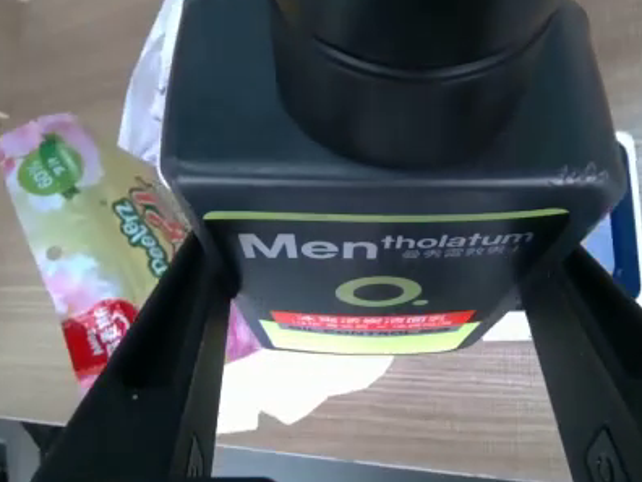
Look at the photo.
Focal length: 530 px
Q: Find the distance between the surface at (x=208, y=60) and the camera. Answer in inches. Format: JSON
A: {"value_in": 3.0}
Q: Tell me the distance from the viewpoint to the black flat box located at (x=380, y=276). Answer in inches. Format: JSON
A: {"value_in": 3.8}
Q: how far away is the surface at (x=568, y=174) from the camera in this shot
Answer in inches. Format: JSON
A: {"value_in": 2.7}
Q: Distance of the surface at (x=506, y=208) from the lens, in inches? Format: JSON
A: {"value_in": 2.9}
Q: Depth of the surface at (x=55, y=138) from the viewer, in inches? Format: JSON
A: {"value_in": 11.4}
